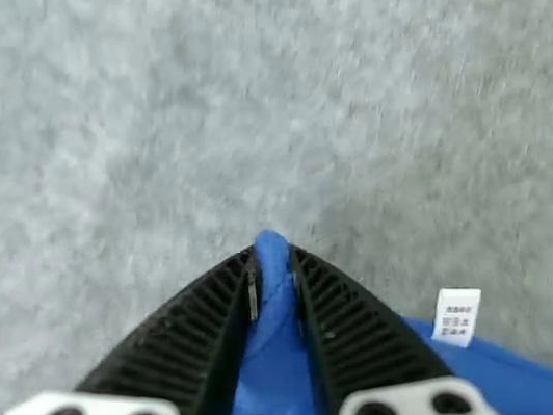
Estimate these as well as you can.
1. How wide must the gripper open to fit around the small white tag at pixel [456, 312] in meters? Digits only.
0.015
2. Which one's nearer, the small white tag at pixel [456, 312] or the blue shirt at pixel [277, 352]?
blue shirt
